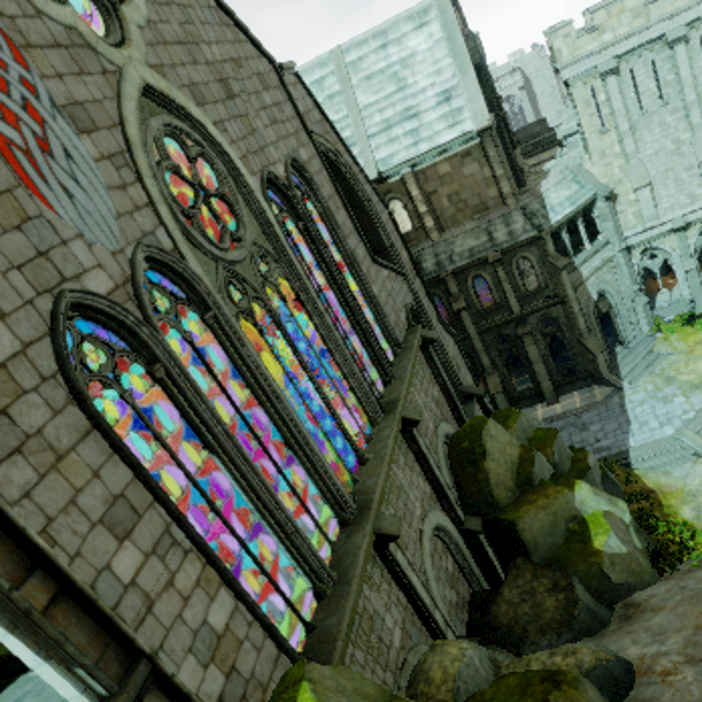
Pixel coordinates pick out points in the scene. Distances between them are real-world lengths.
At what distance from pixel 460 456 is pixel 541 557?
15.2 ft

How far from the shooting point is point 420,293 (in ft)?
89.8

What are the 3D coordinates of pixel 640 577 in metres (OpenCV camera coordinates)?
(8.87, 6.97, 18.06)

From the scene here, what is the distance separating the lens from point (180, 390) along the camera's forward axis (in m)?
11.1

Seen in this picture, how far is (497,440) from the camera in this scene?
71.8 feet

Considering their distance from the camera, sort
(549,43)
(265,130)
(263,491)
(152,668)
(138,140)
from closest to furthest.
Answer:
1. (152,668)
2. (263,491)
3. (138,140)
4. (265,130)
5. (549,43)

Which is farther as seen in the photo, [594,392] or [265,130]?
[594,392]

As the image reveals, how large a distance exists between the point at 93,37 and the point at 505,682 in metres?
13.3

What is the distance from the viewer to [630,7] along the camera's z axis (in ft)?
99.8

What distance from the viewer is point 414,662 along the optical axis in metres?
13.6

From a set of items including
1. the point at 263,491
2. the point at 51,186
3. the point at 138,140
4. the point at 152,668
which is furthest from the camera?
the point at 138,140

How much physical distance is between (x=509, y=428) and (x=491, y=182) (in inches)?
580

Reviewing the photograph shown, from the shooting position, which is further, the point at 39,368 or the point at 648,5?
the point at 648,5

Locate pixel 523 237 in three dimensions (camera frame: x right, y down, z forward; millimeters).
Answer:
(8731, -5629, 32075)

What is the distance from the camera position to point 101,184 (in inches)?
451

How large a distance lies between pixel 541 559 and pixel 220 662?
1261cm

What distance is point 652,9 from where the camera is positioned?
99.1 ft

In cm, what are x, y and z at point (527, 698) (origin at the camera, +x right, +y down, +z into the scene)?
(283, 564, 960)

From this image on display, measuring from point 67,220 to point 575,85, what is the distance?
29145 millimetres

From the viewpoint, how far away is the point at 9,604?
24.5 feet

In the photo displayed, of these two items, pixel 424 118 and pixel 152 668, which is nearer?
pixel 152 668

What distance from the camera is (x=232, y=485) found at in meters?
11.6

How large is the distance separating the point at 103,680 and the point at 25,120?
7.75m
